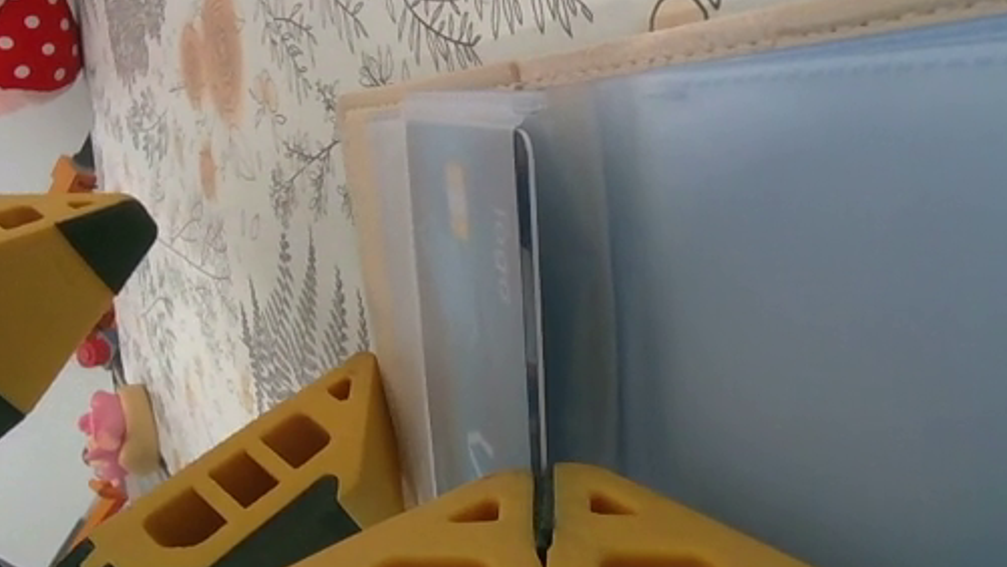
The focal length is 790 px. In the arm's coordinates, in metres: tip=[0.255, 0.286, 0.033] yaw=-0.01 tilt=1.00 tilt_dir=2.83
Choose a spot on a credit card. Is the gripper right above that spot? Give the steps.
Credit card: pixel (469, 304)
Going straight down, the gripper lands at: (654, 468)
Offset right in the picture ≈ -0.033 m
Offset up in the picture ≈ 0.015 m
Picture right, in the arm's axes = (cos(yaw), sin(yaw)) = (cos(-0.01), sin(-0.01)) = (1.000, -0.010)
Picture up, in the arm's axes = (-sin(yaw), cos(yaw)) = (0.010, 1.000)
Move = offset right · picture right + offset up · picture up = -0.033 · (1.000, -0.010) + 0.015 · (0.010, 1.000) = (-0.033, 0.015) m
Goal = tip + move = (0.255, 0.286) + (-0.033, 0.015) = (0.222, 0.301) m
Distance to move = √((-0.033)² + 0.015²) = 0.036 m
Lined up (within 0.02 m)? 0.036 ≥ 0.02, so no
